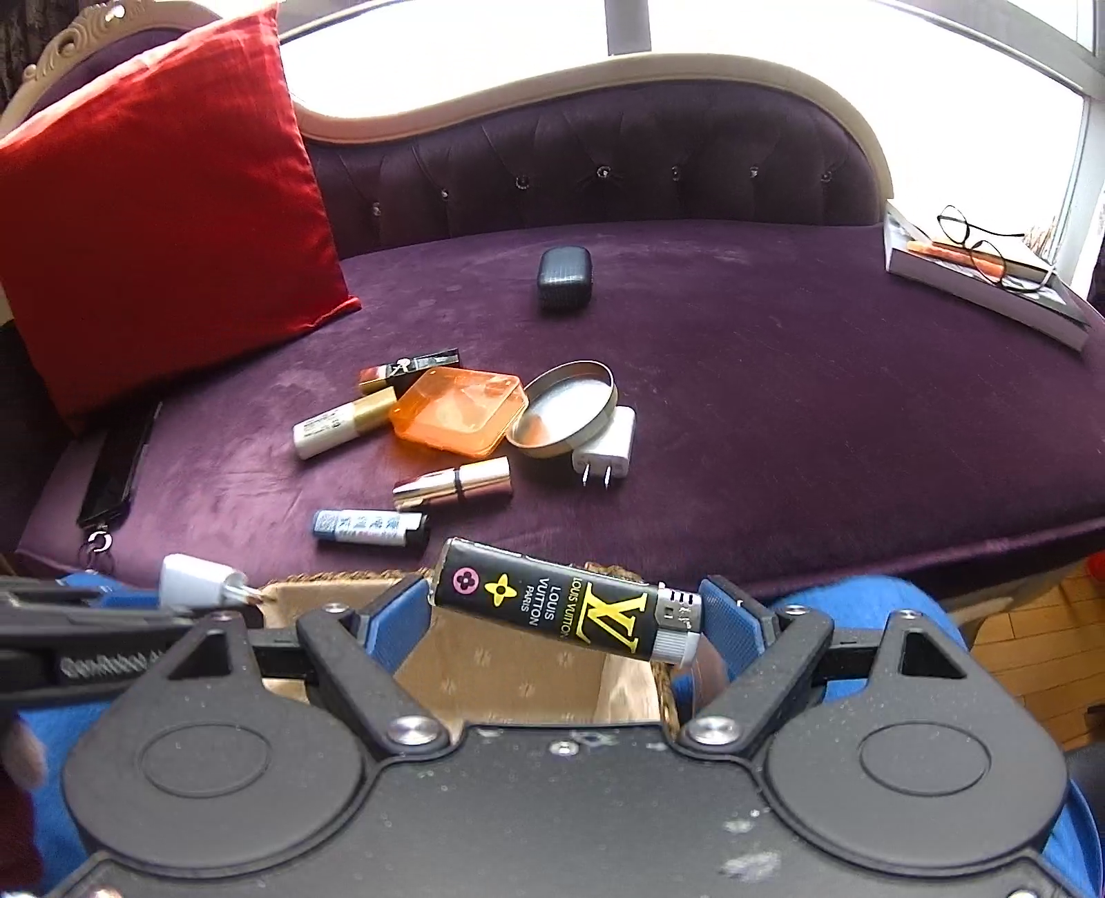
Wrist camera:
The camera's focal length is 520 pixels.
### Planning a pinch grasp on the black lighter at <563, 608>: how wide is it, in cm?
1.9 centimeters or so.

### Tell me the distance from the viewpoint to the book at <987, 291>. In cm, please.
Looks like 37.1 centimeters.

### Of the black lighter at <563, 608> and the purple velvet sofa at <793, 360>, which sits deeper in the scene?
The purple velvet sofa is deeper.

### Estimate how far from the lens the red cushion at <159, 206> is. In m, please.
Depth: 0.327 meters.

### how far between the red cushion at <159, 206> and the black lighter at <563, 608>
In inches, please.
About 20.1 inches, straight-line.

